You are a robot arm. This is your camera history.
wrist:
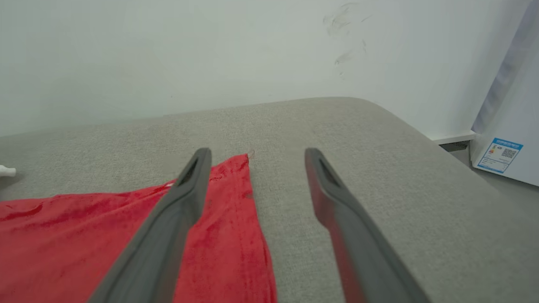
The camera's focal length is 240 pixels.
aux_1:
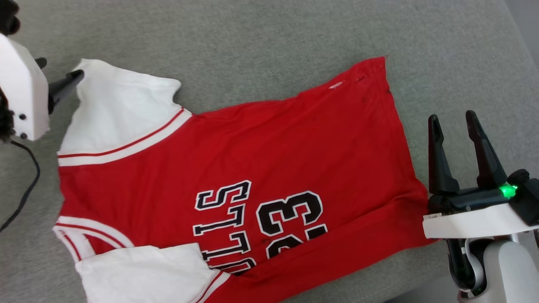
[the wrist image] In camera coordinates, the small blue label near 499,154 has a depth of 0.67m.
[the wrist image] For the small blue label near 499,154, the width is 0.08m.
